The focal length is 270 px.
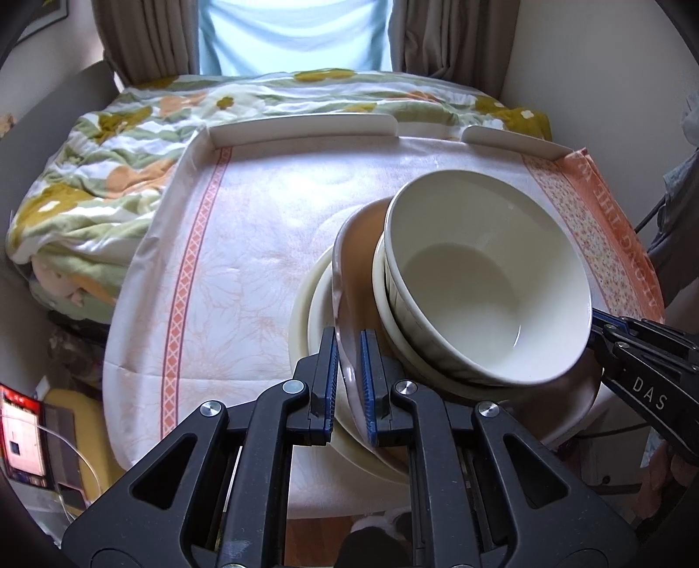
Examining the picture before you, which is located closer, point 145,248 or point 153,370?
point 153,370

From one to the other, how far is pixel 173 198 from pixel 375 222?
0.711 ft

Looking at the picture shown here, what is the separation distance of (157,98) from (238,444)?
135.0 centimetres

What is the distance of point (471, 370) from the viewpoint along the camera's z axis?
7.7 centimetres

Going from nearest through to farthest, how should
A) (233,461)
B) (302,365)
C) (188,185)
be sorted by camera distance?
(233,461) < (302,365) < (188,185)

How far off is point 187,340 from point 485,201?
22.9cm

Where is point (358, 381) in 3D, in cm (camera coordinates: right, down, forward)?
(0.3, 4.1, 9.1)

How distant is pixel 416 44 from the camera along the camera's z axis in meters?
0.988

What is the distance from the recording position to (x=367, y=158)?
1.014 feet

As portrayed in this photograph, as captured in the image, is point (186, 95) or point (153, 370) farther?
point (186, 95)

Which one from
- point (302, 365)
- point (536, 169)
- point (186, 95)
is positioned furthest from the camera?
point (186, 95)

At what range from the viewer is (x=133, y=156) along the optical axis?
0.581m

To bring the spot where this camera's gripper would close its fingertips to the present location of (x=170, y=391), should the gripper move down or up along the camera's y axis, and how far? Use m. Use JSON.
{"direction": "down", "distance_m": 0.058}

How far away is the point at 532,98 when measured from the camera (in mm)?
865

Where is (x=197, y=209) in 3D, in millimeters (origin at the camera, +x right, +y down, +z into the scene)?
(-163, -61, 252)

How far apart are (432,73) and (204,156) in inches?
52.80

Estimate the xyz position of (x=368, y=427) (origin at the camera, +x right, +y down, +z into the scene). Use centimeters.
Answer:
(0.6, 4.8, 7.0)

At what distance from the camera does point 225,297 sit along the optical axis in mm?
200

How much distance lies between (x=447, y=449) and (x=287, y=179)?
0.285 meters

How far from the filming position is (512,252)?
143mm

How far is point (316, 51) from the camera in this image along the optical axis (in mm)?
1070

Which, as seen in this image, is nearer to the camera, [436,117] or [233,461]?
[233,461]

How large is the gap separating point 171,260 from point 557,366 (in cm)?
28.8

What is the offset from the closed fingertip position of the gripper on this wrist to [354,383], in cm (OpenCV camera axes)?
(0.2, 0.8, -3.9)

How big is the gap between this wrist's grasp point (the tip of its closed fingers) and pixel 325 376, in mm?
45

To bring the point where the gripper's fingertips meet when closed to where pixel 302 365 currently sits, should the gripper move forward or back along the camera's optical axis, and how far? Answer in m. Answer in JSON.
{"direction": "back", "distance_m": 0.038}

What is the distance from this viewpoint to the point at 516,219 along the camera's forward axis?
13.7 cm
